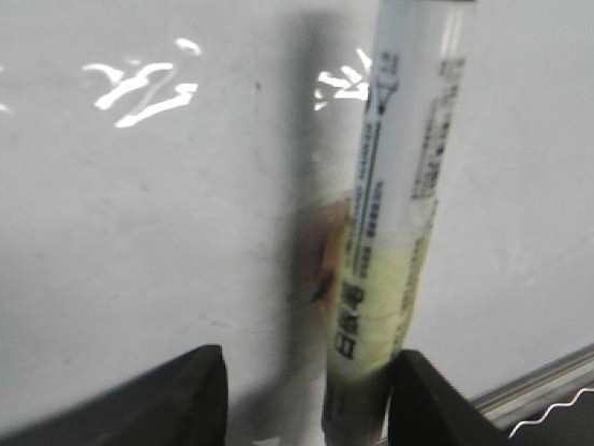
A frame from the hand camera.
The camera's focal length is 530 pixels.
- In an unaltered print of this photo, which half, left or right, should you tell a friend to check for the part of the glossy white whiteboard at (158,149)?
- left
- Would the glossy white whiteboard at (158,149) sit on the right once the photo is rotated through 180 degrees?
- yes
